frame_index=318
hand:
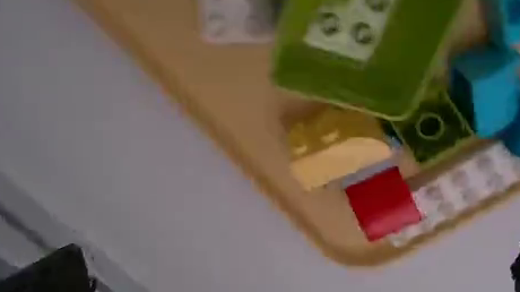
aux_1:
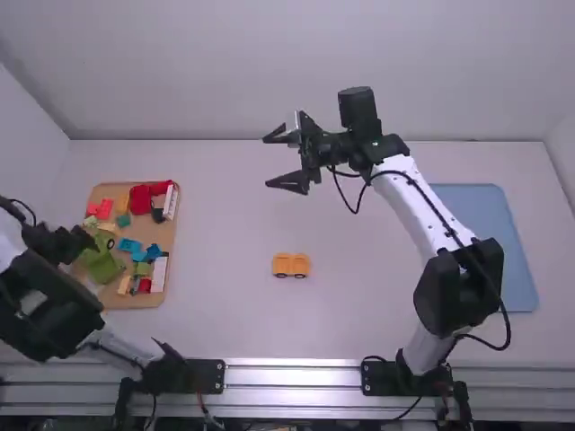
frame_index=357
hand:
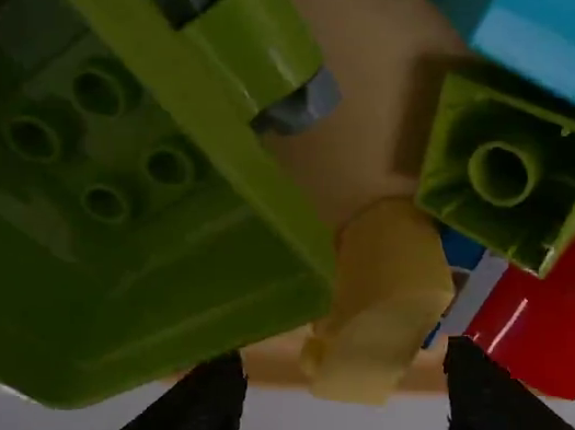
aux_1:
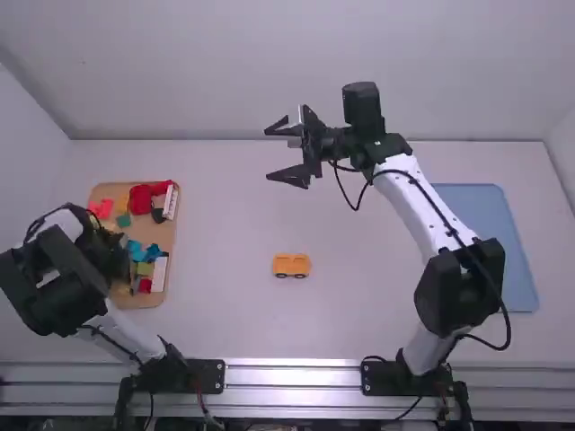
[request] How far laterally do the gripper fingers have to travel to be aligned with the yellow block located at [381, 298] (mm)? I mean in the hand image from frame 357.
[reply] 7 mm right.
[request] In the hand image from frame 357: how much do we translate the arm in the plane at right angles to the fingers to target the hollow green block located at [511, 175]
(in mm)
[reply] 33 mm right and 40 mm up.
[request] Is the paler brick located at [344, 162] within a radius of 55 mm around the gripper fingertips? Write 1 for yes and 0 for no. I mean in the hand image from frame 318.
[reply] 0
